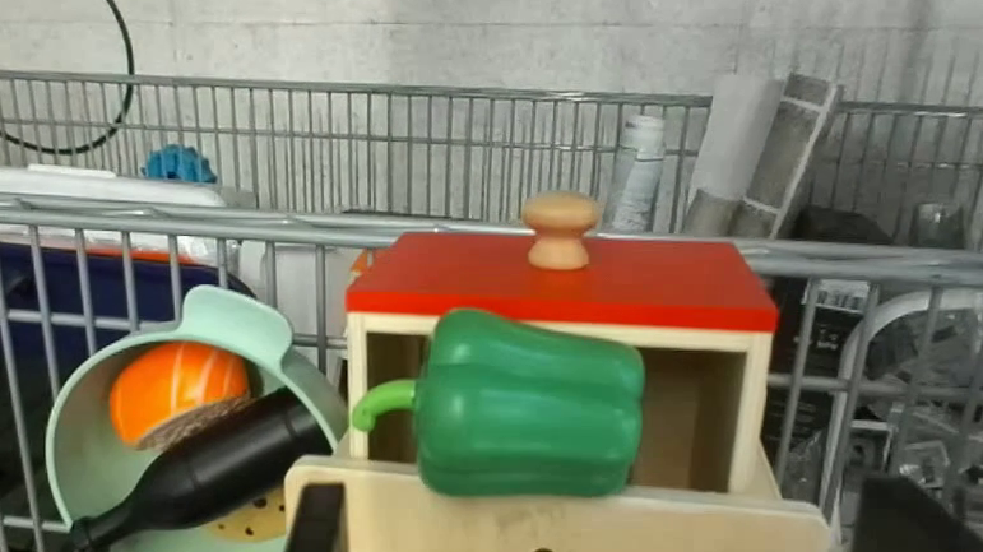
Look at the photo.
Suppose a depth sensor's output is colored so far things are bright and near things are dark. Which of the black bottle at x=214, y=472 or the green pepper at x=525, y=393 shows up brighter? the black bottle
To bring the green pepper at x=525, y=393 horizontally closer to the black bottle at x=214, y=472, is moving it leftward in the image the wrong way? no
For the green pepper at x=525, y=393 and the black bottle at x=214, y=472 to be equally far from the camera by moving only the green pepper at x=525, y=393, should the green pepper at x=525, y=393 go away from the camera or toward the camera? away from the camera
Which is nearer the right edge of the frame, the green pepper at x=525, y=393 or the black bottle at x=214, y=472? the green pepper
